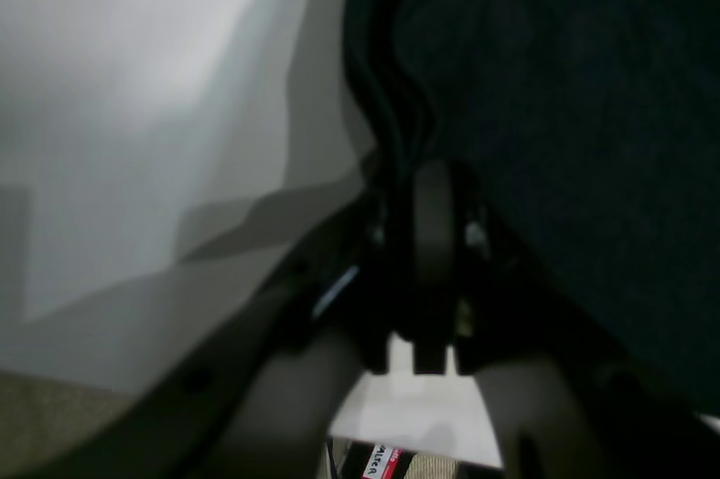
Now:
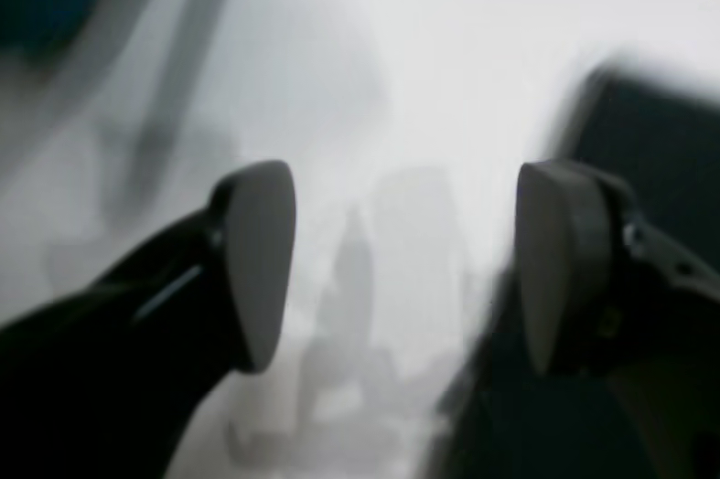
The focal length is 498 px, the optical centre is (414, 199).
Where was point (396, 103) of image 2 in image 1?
out of view
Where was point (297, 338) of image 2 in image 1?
out of view
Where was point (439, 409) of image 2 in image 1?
out of view
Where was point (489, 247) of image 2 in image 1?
out of view
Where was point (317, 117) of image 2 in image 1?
out of view
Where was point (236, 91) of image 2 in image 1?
out of view
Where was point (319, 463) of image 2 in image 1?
out of view
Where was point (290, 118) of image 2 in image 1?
out of view
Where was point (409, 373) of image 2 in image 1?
out of view
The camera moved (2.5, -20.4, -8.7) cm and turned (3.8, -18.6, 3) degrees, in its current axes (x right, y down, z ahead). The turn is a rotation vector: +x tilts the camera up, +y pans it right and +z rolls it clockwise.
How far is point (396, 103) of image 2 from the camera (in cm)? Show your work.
Match in image 1: out of view, so can't triangulate
Estimated depth ≈ 17.4 cm
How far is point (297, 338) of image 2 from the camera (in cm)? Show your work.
Match in image 1: out of view, so can't triangulate
Estimated depth ≈ 18.3 cm
